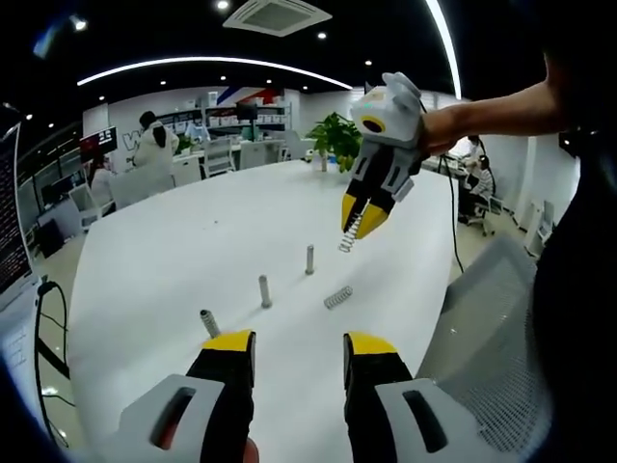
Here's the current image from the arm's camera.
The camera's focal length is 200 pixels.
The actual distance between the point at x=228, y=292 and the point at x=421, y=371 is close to 32.9 centimetres.
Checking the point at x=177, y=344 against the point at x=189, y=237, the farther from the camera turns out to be the point at x=189, y=237.
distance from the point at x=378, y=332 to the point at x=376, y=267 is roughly 15.6 centimetres
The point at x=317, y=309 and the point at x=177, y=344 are 22.1 centimetres apart.
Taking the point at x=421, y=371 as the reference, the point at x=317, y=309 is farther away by 9.7 centimetres.
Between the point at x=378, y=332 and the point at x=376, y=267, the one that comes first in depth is the point at x=378, y=332.
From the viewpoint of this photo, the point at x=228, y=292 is 32.5 centimetres away.
